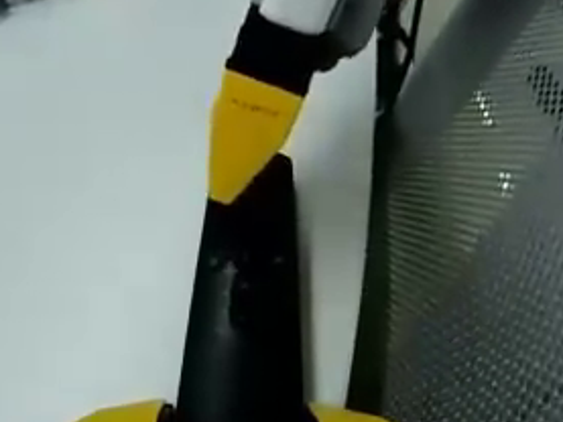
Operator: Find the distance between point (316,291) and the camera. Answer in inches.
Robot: About 6.3in
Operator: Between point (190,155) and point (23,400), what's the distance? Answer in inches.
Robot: About 5.8in
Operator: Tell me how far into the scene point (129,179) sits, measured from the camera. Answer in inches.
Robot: About 8.2in
